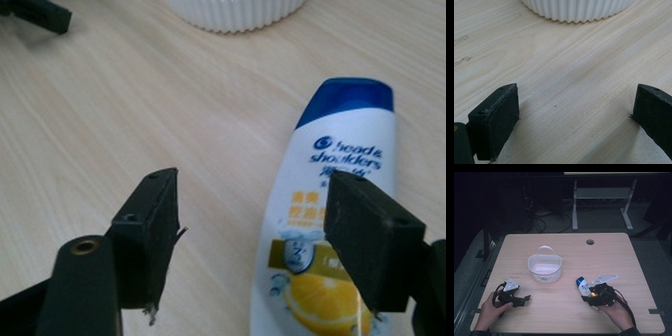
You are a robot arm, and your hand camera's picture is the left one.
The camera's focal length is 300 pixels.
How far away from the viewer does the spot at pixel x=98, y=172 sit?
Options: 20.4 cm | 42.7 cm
20.4 cm
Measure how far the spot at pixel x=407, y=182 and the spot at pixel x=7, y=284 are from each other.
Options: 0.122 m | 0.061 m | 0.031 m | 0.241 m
0.241 m
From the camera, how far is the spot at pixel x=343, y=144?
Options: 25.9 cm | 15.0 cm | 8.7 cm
15.0 cm
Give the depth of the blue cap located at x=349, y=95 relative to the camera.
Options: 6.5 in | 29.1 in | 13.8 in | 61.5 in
6.5 in
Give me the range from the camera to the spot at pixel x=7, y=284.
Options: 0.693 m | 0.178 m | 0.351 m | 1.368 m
0.178 m
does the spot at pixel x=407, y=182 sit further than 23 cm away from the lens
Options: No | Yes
No
